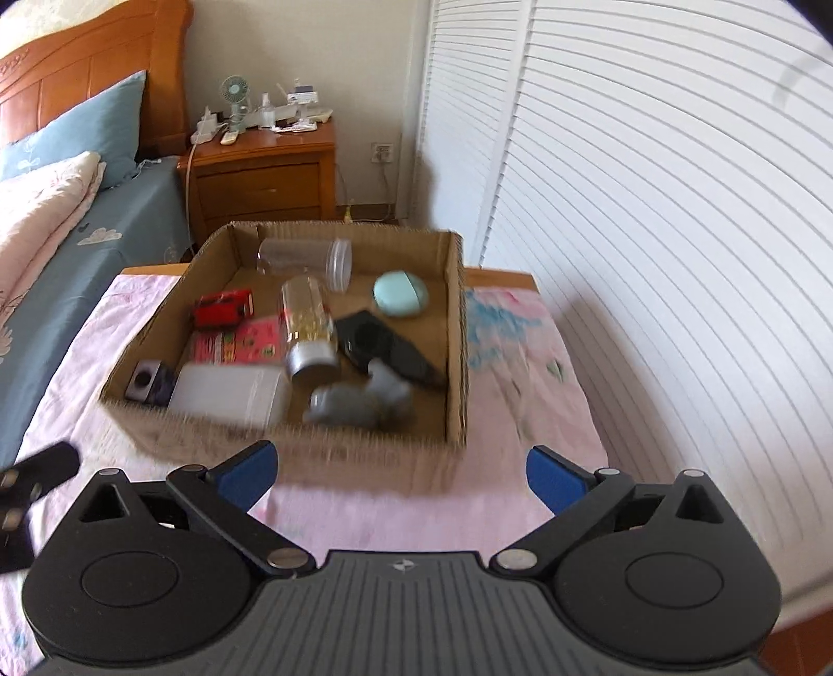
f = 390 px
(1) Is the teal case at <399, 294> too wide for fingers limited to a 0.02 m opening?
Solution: Yes.
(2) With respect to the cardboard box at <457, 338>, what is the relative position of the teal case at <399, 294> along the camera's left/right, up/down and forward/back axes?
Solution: Left: 0.04 m, then up: 0.05 m, then forward: 0.08 m.
